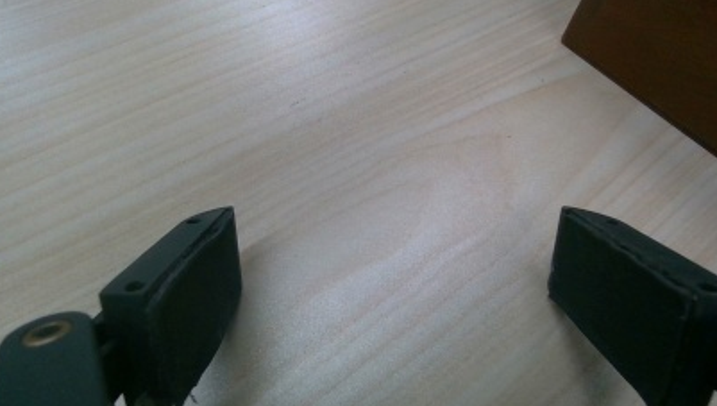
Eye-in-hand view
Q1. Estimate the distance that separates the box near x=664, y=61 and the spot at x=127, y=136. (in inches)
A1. approximately 7.5 in

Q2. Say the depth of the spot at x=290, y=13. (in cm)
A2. approximately 15.9 cm

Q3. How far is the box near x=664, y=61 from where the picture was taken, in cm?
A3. approximately 14.0 cm

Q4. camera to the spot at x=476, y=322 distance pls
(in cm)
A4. approximately 11.2 cm

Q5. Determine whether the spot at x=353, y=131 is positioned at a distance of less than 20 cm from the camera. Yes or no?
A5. yes

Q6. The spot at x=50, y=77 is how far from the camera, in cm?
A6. approximately 14.2 cm

